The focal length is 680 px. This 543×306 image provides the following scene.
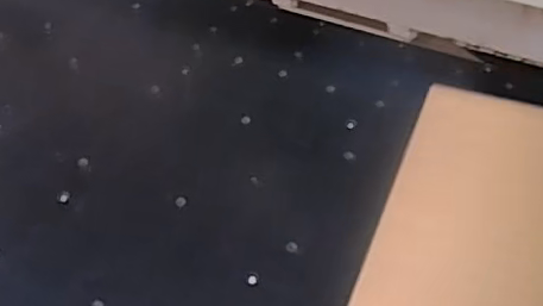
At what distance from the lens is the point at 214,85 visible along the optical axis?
35.13 inches

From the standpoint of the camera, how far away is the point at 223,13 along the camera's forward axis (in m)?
0.991

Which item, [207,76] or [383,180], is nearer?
[383,180]

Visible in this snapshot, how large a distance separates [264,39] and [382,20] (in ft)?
1.244

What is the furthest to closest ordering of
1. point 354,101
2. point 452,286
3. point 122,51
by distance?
point 122,51
point 354,101
point 452,286

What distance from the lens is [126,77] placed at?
0.917m

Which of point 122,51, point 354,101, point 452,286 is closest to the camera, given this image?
point 452,286

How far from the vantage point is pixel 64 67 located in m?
0.945

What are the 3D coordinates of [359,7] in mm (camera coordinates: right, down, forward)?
(165, -271, 1250)

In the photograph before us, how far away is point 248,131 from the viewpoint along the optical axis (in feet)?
2.763

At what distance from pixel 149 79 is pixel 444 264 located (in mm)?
456

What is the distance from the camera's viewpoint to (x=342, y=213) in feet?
2.462

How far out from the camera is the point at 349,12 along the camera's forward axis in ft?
4.137

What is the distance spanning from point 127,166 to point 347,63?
309 mm

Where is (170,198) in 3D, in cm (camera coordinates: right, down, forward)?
(-11.0, 4.8, 78.0)

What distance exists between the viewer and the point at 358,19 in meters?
1.266

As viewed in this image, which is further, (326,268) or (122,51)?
(122,51)

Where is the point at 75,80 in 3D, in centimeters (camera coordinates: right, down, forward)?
(-25.8, -9.8, 92.6)

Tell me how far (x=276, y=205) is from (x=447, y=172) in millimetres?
190

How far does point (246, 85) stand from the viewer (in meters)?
0.890

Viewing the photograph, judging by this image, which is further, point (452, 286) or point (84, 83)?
point (84, 83)

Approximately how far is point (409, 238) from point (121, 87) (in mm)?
435

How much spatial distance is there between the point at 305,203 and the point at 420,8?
1.935 ft
